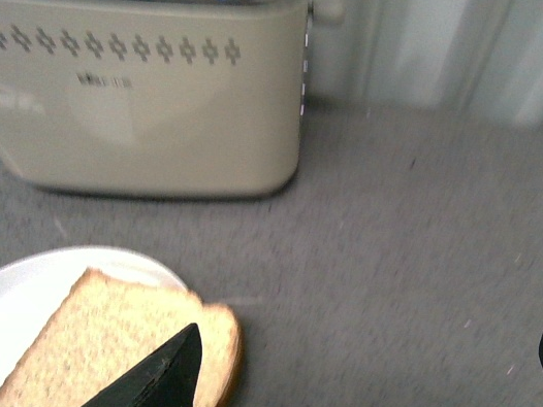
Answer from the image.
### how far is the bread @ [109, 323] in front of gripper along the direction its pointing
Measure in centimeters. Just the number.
13.2

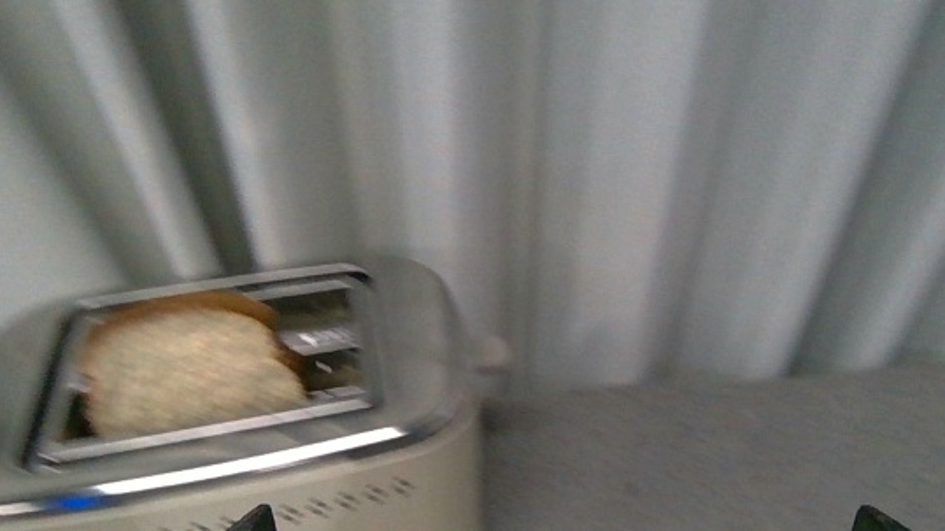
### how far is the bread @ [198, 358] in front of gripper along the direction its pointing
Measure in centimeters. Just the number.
20.8

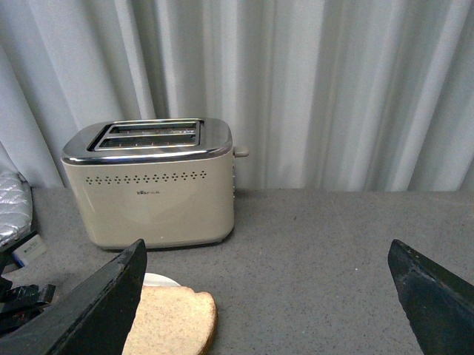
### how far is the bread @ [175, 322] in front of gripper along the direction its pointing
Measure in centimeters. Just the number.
14.6

